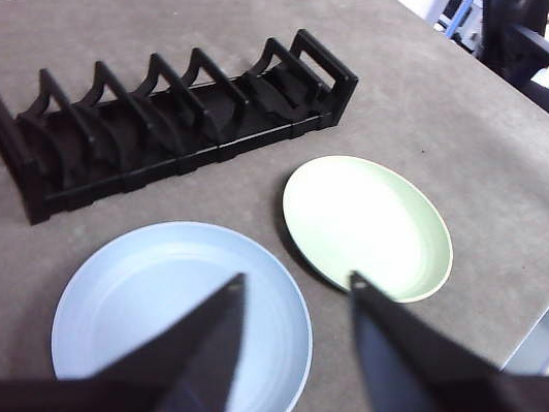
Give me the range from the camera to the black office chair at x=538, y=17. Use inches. 64.0
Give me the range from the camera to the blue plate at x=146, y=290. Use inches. 16.1
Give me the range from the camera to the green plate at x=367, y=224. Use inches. 21.2
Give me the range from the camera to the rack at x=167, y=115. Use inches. 21.1
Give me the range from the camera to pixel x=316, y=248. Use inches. 19.4
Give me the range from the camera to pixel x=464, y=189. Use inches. 25.1
